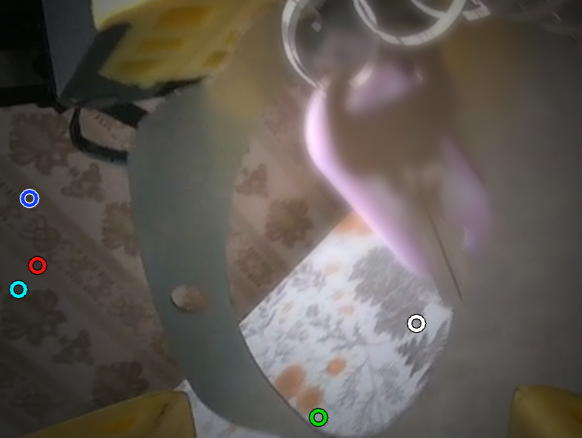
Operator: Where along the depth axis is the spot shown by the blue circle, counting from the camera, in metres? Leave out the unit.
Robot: 0.688
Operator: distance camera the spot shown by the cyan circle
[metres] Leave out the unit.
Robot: 0.709
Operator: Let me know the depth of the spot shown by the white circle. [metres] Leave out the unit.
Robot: 0.576
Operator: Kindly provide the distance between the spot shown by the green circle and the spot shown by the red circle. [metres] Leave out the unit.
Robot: 0.354
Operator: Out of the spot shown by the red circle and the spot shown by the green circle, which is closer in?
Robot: spot shown by the green circle
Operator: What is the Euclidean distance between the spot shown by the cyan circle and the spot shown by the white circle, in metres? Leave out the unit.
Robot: 0.430
